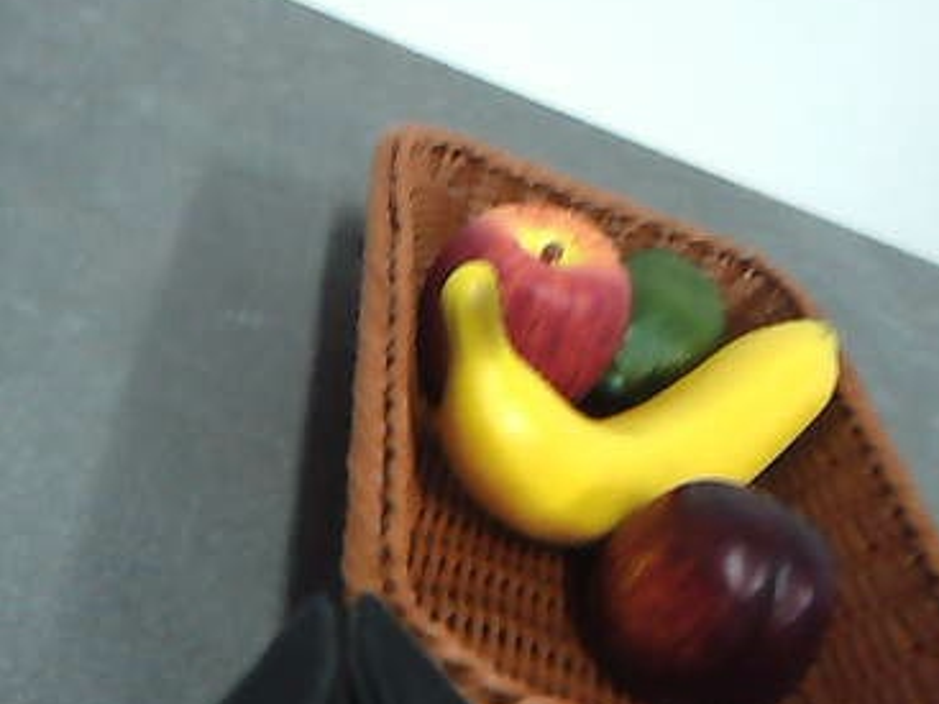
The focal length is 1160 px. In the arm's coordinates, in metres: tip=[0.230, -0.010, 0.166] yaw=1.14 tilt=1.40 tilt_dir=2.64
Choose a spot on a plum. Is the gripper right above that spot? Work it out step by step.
Plum: pixel (707, 595)
Going straight down, the gripper lands: below the image
Gap right in the image ≈ 0.130 m
Gap up in the image ≈ 0.134 m
Image right, in the arm's axes = (cos(yaw), sin(yaw)) = (cos(1.14), sin(1.14)) = (0.418, 0.909)
Image up, in the arm's axes = (-sin(yaw), cos(yaw)) = (-0.909, 0.418)
Move = gap right × image right + gap up × image up = 0.130 × (0.418, 0.909) + 0.134 × (-0.909, 0.418) = (-0.067, 0.174) m
New position = tip + move = (0.230, -0.010) + (-0.067, 0.174) = (0.163, 0.164) m
Length of the move = √((-0.067)² + 0.174²) = 0.186 m
Lined up (within 0.02 m)? 0.186 ≥ 0.02, so no
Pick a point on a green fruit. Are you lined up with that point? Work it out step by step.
Green fruit: pixel (671, 323)
Going straight down, the gripper lands: below the image
Gap right in the image ≈ 0.151 m
Gap up in the image ≈ 0.272 m
Image right, in the arm's axes = (cos(yaw), sin(yaw)) = (cos(1.14), sin(1.14)) = (0.418, 0.909)
Image up, in the arm's axes = (-sin(yaw), cos(yaw)) = (-0.909, 0.418)
Move = gap right × image right + gap up × image up = 0.151 × (0.418, 0.909) + 0.272 × (-0.909, 0.418) = (-0.184, 0.251) m
New position = tip + move = (0.230, -0.010) + (-0.184, 0.251) = (0.046, 0.241) m
Length of the move = √((-0.184)² + 0.251²) = 0.311 m
Lined up (within 0.02 m)? 0.311 ≥ 0.02, so no
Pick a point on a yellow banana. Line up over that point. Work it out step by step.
Yellow banana: pixel (605, 441)
Going straight down, the gripper lands: below the image
Gap right in the image ≈ 0.111 m
Gap up in the image ≈ 0.191 m
Image right, in the arm's axes = (cos(yaw), sin(yaw)) = (cos(1.14), sin(1.14)) = (0.418, 0.909)
Image up, in the arm's axes = (-sin(yaw), cos(yaw)) = (-0.909, 0.418)
Move = gap right × image right + gap up × image up = 0.111 × (0.418, 0.909) + 0.191 × (-0.909, 0.418) = (-0.127, 0.181) m
New position = tip + move = (0.230, -0.010) + (-0.127, 0.181) = (0.103, 0.171) m
Length of the move = √((-0.127)² + 0.181²) = 0.221 m
Lined up before moving (within 0.02 m)? 0.221 ≥ 0.02, so no
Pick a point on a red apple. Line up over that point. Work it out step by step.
Red apple: pixel (541, 285)
Going straight down, the gripper lands: below the image
Gap right in the image ≈ 0.087 m
Gap up in the image ≈ 0.238 m
Image right, in the arm's axes = (cos(yaw), sin(yaw)) = (cos(1.14), sin(1.14)) = (0.418, 0.909)
Image up, in the arm's axes = (-sin(yaw), cos(yaw)) = (-0.909, 0.418)
Move = gap right × image right + gap up × image up = 0.087 × (0.418, 0.909) + 0.238 × (-0.909, 0.418) = (-0.180, 0.179) m
New position = tip + move = (0.230, -0.010) + (-0.180, 0.179) = (0.050, 0.169) m
Length of the move = √((-0.180)² + 0.179²) = 0.254 m
Lined up before moving (within 0.02 m)? 0.254 ≥ 0.02, so no
